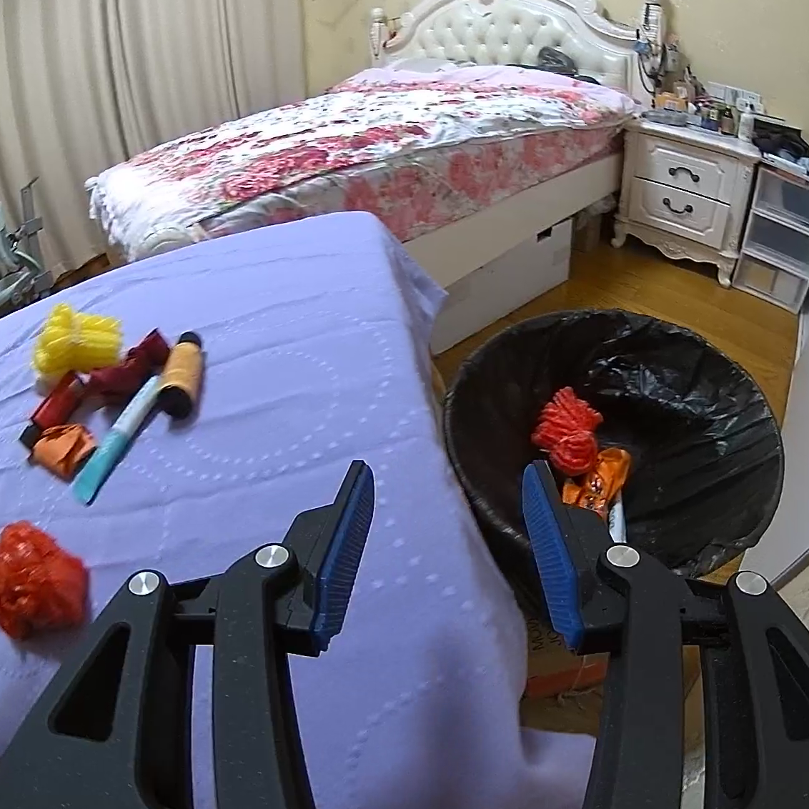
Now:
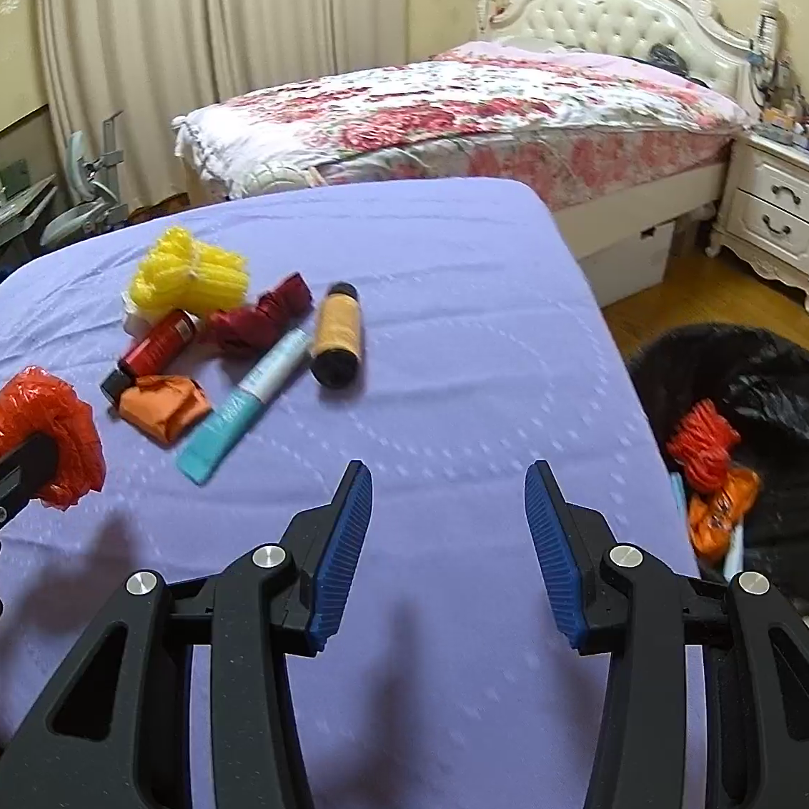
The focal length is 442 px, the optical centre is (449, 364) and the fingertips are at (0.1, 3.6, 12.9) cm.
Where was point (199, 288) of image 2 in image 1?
[82, 352]
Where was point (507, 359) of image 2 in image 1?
[307, 378]
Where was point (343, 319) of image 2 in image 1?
[180, 363]
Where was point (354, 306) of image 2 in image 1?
[194, 350]
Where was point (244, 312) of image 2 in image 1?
[112, 368]
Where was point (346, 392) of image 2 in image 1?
[186, 421]
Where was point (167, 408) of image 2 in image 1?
[64, 450]
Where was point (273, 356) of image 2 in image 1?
[136, 400]
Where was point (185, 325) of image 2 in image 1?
[77, 383]
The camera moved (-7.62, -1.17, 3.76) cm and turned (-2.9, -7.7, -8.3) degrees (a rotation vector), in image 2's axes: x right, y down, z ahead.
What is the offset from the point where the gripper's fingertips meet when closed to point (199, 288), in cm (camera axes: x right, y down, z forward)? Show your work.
In image 1: (82, 352)
Lens distortion: too large to triangulate
Depth by eye ~ 22.2 cm
Right of the camera ~ -14.4 cm
Down from the camera ~ -4.4 cm
From the fingertips = (right, down, depth) - fingertips = (-14.4, -4.4, 22.2) - (0.1, 3.6, 12.9) = (-14.5, -8.0, 9.3) cm
Would the fingertips close on that exact spot? no
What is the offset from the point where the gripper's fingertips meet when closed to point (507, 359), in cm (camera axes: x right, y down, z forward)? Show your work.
In image 1: (307, 378)
Lens distortion: small
With the camera's turn undone = (307, 378) rotated by (2.9, 7.7, 8.3) degrees = (371, 340)
Parallax in x = 371 - 507 = -136 px
Pixels from centre = 371 - 449 = -78 px
Depth = (focal length * move right - pixels from centre * move ahead) / parallax = (442 * (-7.62) - (-78) * 3.76) / (-136) = (-3368.04 - (-293.28)) / (-136) = -3074.76 / (-136) = 22.6 cm
Right of the camera = (x - centre x) * depth / focal length = (507 - 449) * 22.6 / 442 = 3.0 cm
Down from the camera = (y - centre y) * depth / focal length = (359 - 364) * 22.6 / 442 = -0.3 cm
From the fingertips = (right, down, depth) - fingertips = (3.0, -0.3, 22.6) - (0.1, 3.6, 12.9) = (2.9, -3.9, 9.7) cm
Would the fingertips close on that exact spot? no
